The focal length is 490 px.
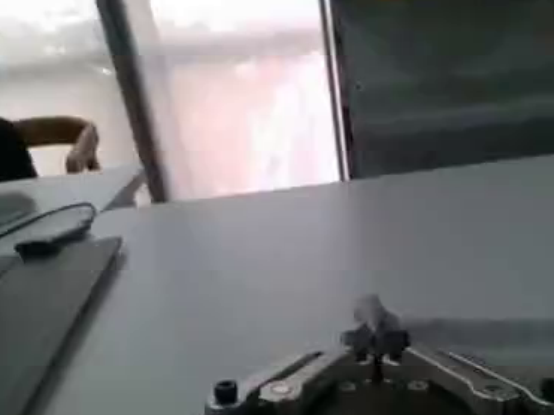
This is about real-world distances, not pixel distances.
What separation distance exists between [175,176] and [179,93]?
0.303m

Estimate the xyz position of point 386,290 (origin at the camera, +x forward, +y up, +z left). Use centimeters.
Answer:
(39.0, -6.7, -8.9)

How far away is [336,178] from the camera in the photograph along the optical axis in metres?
1.765

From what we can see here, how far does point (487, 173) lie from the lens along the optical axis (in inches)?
22.75

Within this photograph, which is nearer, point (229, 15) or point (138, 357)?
point (138, 357)

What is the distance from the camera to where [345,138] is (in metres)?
1.043

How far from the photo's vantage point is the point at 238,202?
2.059 ft

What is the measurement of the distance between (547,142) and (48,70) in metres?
1.657

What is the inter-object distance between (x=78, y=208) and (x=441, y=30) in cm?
112.7

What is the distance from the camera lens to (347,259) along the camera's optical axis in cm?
44.8

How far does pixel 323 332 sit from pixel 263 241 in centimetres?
17.3

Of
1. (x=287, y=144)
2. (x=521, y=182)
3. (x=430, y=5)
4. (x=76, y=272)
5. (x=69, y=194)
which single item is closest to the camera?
(x=76, y=272)

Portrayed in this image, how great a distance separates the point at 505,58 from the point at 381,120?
1.815ft

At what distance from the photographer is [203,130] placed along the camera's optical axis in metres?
1.771

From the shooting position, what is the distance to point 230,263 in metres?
0.480

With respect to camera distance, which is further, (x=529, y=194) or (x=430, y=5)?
(x=430, y=5)

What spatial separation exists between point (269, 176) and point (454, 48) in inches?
30.19

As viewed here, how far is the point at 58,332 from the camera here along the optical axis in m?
0.398

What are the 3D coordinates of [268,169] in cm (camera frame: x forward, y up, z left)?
(179.4, 13.6, 2.6)

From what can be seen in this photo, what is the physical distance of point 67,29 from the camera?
1715 millimetres

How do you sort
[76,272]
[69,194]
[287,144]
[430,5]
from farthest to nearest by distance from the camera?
1. [287,144]
2. [430,5]
3. [69,194]
4. [76,272]

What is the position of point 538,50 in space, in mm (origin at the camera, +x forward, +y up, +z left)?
(1374, 469, -774)

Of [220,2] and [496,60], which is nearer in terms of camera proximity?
[496,60]
